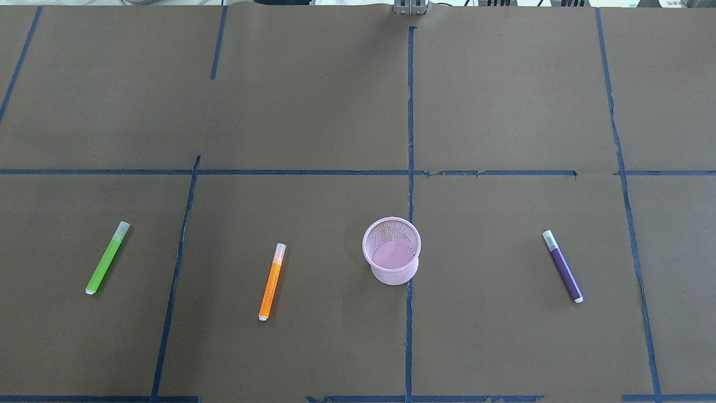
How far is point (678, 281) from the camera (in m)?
0.827
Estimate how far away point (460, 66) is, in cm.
98.4
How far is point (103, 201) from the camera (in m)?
0.866
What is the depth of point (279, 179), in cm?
89.1
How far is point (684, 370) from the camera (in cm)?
77.7
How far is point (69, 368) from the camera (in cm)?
76.4
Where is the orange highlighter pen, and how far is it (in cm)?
(268, 295), 80.5 cm
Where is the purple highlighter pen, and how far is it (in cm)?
(562, 266), 82.6 cm
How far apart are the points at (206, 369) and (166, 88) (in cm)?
56.8
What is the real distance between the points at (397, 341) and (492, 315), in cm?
16.6
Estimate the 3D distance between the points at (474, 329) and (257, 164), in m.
0.500
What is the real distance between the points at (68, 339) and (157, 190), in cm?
28.6
